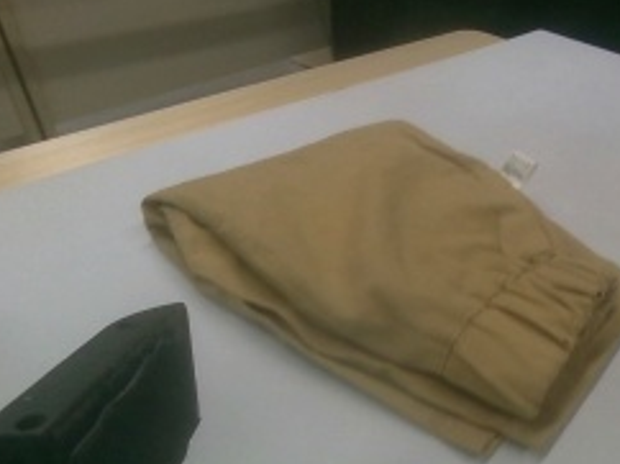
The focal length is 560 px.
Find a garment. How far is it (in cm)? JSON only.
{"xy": [400, 270], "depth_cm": 24.2}
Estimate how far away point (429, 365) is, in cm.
21.8
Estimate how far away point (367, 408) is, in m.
0.226
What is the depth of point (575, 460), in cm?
21.1
